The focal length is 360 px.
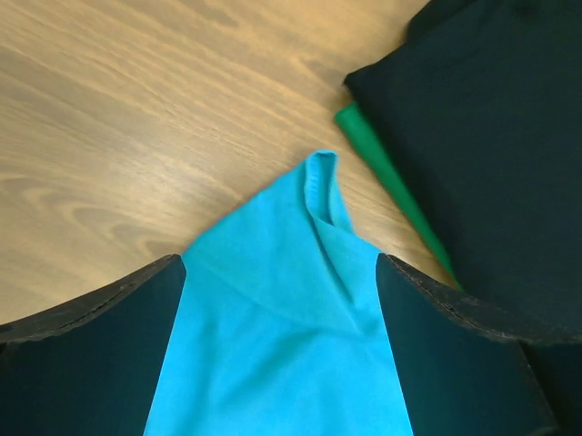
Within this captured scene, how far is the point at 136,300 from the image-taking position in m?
0.108

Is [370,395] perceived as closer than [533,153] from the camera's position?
No

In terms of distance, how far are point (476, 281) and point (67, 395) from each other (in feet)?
0.788

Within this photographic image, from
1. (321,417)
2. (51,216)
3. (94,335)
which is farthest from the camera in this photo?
(321,417)

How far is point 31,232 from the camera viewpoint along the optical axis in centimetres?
22.8

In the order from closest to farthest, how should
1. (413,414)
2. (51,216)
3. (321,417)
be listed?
(413,414), (51,216), (321,417)

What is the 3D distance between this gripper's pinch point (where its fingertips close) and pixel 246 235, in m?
0.105

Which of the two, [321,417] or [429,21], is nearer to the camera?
[429,21]

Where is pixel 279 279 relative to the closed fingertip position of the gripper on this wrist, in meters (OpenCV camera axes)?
(-0.004, 0.024, 0.108)

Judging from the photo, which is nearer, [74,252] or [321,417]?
[74,252]

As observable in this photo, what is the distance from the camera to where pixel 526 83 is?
0.250 m

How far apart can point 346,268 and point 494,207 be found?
0.356 feet

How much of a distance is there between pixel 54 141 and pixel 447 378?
257 mm

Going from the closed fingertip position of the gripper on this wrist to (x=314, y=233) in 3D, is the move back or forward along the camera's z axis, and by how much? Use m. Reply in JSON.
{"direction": "forward", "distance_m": 0.107}

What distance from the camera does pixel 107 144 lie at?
0.235 meters

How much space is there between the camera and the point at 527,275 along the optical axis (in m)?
0.241

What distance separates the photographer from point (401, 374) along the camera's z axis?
12.1 centimetres

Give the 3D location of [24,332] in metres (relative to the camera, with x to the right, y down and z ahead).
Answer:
(-0.055, 0.022, 0.072)

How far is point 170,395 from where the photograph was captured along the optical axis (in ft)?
0.815

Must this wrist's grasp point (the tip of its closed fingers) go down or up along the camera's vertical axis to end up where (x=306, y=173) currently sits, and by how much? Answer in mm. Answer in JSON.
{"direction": "up", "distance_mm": 51}

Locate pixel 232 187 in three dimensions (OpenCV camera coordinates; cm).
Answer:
(-4.3, -2.5, 25.1)

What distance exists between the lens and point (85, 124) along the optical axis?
23.2cm

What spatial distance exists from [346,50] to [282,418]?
280 millimetres

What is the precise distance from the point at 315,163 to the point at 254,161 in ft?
0.142

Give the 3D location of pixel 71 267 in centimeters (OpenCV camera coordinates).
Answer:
(-14.7, 2.9, 23.3)

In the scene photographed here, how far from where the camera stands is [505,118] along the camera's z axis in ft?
0.809
